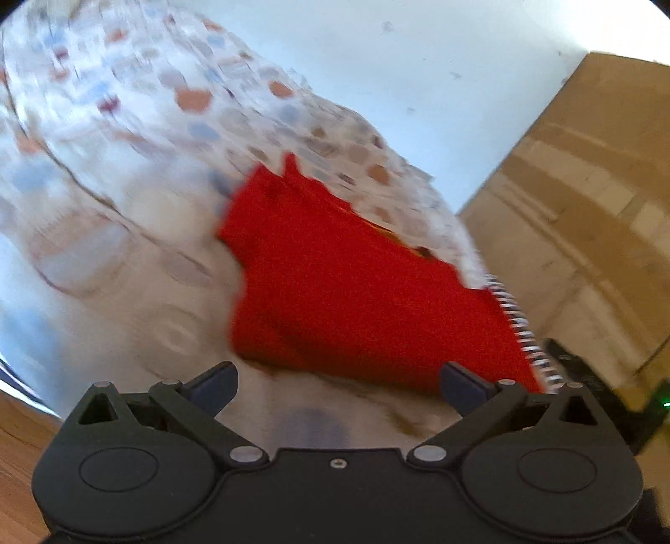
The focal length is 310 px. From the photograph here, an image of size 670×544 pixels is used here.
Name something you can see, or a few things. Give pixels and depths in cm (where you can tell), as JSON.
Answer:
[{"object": "patterned bedspread", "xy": [126, 201], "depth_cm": 21.6}, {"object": "red garment", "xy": [348, 293]}]

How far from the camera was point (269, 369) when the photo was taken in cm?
20.3

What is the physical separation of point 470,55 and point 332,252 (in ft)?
5.40

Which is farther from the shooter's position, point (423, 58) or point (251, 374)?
point (423, 58)

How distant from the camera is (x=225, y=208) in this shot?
0.28 m

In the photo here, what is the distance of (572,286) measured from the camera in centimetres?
91.2

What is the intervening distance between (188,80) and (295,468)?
559mm

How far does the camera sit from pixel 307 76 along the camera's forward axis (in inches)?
50.01

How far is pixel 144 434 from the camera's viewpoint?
0.06 metres

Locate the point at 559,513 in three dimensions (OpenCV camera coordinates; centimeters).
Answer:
(4.0, 4.0, 3.4)

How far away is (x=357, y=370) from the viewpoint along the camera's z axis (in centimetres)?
23.0

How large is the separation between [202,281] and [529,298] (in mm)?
1213

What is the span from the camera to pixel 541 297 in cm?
102.4

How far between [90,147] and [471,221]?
5.608 ft

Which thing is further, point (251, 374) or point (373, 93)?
point (373, 93)

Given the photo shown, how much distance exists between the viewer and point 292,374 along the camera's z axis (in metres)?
0.21

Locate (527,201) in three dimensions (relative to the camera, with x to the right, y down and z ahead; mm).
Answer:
(912, -424, 1275)

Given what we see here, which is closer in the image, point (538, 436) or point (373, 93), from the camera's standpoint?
point (538, 436)
